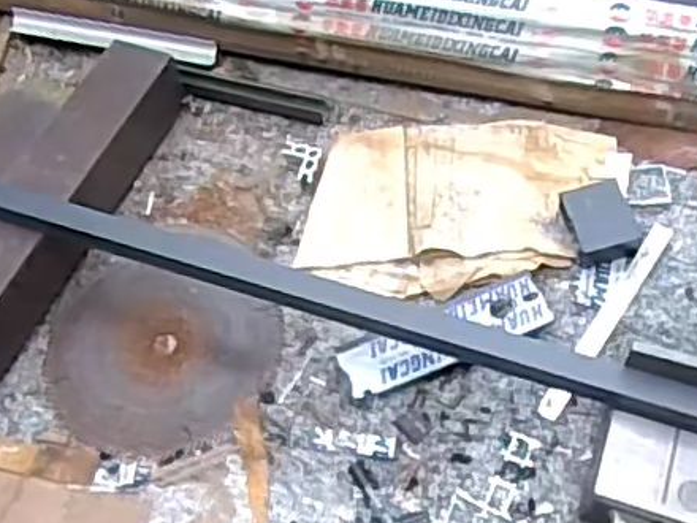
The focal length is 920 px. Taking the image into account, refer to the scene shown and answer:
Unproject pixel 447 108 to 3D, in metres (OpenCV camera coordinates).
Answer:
(0.117, -0.180, 1.076)

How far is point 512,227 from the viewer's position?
95.7 centimetres

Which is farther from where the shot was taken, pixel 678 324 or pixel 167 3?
pixel 167 3

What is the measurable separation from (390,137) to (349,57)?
108 mm

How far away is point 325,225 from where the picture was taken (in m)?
1.024

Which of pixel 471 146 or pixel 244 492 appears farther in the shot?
pixel 471 146

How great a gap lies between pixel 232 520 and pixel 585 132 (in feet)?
1.798

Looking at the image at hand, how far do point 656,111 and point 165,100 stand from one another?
56.8 centimetres

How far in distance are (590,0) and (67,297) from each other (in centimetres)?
64.8

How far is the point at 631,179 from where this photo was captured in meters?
0.982

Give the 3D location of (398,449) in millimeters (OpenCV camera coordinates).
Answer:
(47, 174, 865)

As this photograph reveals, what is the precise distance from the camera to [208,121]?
1116 millimetres

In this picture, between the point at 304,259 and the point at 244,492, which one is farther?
the point at 304,259

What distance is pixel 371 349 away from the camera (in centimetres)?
91.0

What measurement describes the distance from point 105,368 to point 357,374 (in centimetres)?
26.1

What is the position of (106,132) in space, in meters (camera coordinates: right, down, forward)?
(-0.265, -0.142, 1.016)

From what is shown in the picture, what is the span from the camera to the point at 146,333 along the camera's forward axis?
966 millimetres

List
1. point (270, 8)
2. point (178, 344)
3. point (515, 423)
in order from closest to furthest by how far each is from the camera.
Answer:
point (515, 423) < point (178, 344) < point (270, 8)

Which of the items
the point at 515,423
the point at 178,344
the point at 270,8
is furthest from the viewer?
the point at 270,8

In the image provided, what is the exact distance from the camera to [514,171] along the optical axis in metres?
0.998

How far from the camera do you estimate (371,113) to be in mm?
1081

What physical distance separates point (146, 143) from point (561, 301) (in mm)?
507

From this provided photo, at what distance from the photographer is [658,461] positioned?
0.752 meters
